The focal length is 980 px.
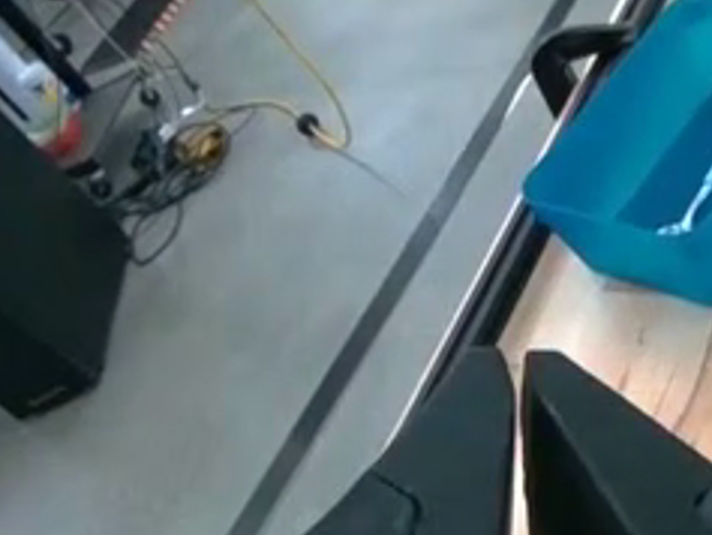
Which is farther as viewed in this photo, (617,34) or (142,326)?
(142,326)

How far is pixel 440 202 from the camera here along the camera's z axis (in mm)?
2198

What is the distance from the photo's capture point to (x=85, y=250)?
2710 millimetres

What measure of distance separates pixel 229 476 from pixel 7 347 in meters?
0.752

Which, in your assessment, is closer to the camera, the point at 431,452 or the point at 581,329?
the point at 431,452

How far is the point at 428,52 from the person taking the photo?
2.712m

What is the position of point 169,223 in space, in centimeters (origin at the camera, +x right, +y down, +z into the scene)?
(-53.8, -13.1, 288.8)

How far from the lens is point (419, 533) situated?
0.066m

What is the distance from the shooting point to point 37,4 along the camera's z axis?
13.285 feet

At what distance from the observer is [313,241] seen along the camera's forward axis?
2397 millimetres

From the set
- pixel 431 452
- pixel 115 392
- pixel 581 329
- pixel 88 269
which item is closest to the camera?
pixel 431 452

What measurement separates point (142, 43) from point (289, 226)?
75.12 inches

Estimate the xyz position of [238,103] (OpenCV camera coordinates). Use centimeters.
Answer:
(-37.6, -53.7, 319.2)

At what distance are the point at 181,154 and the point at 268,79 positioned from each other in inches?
14.84

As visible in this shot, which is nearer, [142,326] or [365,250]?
[365,250]

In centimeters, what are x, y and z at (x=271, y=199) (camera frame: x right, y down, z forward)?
(-22.2, -18.6, 265.4)

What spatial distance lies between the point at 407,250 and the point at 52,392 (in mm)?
1000

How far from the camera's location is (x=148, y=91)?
3.556 metres

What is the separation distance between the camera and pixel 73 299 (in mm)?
2574

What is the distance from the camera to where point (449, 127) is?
2.397 m

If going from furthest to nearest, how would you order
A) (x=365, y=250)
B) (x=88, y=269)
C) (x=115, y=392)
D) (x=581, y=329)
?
(x=88, y=269), (x=115, y=392), (x=365, y=250), (x=581, y=329)

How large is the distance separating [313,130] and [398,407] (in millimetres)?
1139

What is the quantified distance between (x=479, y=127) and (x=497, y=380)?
89.24 inches
